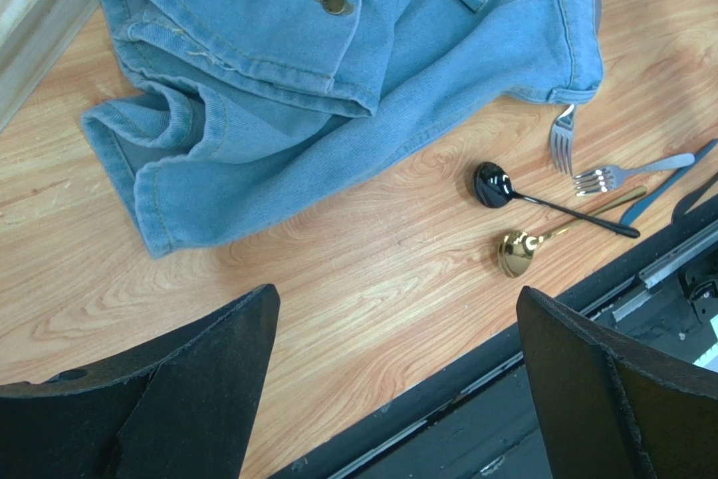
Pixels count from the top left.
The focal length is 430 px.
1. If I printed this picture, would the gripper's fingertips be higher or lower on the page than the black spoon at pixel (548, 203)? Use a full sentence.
The gripper's fingertips are lower in the picture.
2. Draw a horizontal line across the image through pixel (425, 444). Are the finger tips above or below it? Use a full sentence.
The finger tips appear above pixel (425, 444) in the image.
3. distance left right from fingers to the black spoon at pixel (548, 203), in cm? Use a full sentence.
I need to move sideways to line up with the black spoon at pixel (548, 203), and the move is 14.0 cm to the right.
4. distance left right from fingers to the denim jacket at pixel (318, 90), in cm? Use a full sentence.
I need to move sideways to line up with the denim jacket at pixel (318, 90), and the move is 5.6 cm to the left.
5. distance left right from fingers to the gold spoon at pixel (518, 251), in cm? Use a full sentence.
I need to move sideways to line up with the gold spoon at pixel (518, 251), and the move is 10.3 cm to the right.
